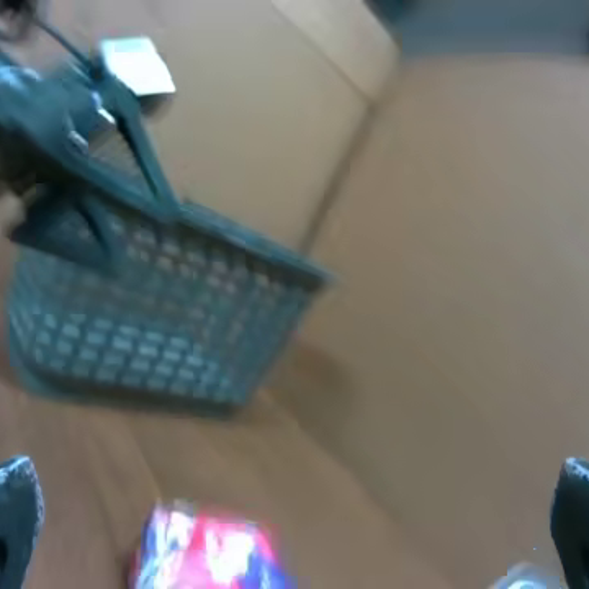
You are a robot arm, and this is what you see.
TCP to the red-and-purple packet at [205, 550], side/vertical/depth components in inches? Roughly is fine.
3 left, 12 down, 9 forward
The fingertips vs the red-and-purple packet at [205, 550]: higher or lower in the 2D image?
higher
